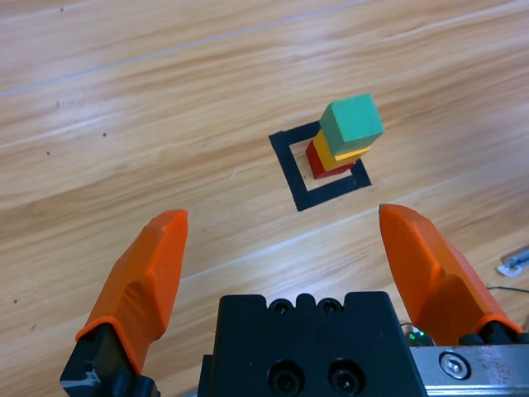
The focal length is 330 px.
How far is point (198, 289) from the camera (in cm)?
36.3
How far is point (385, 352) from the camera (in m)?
0.068
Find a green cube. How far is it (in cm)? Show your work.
Location: (351, 124)
Opposite edges: (324, 135), (377, 113)
Apparent span = sqrt((377 - 324)^2 + (135 - 113)^2) = 57 px
Real span: about 5.2 cm
Distance from the camera = focal length * real span / apparent span = 330 * 5.2 / 57 = 30.1 cm
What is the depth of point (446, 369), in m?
0.069
